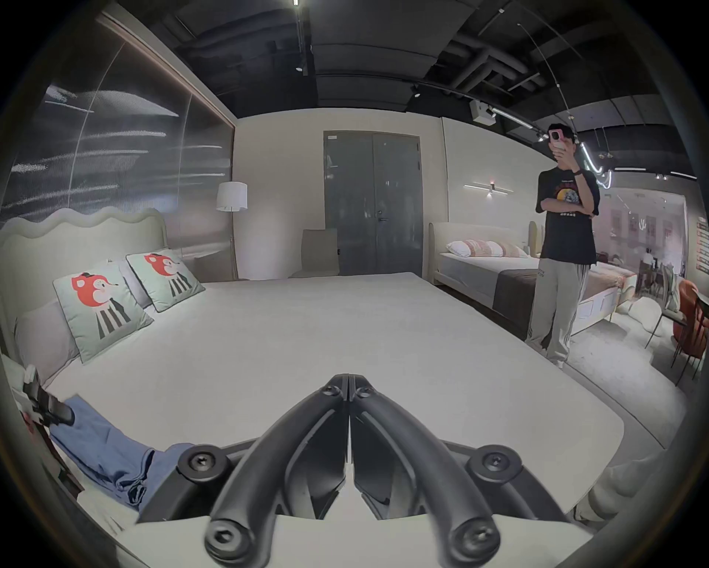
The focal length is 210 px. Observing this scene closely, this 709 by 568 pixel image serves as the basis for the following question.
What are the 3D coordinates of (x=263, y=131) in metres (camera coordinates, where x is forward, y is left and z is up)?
(2.363, 1.338, 2.260)

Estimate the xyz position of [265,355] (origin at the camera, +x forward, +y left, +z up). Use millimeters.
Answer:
(503, 236, -186)

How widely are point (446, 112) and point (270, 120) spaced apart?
9.276 ft

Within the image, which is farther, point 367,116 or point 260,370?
point 367,116

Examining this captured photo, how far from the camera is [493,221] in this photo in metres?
3.017

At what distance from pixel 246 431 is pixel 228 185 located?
91.27 inches

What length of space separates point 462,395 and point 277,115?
3.644 meters

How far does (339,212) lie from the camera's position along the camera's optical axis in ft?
9.196

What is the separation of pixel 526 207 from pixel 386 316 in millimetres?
4266

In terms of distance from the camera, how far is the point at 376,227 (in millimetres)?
2912

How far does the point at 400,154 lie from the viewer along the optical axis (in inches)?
104.80

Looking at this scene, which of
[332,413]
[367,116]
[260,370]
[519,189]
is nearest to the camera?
[332,413]

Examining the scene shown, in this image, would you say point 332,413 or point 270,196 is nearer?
point 332,413

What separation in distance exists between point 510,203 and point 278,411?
4.350 m

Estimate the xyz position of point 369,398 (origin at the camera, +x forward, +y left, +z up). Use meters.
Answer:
(0.083, -0.006, -0.049)

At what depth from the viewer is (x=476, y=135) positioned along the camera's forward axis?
2.618 metres

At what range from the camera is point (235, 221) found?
2.650 metres

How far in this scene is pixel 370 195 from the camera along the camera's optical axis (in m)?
2.783

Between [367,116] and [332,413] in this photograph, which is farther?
[367,116]

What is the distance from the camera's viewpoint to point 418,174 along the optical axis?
275.9 cm

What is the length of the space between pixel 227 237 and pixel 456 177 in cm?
351.7

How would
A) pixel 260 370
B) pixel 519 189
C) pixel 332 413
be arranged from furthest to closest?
pixel 519 189
pixel 260 370
pixel 332 413

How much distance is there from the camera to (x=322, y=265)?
2.038 metres
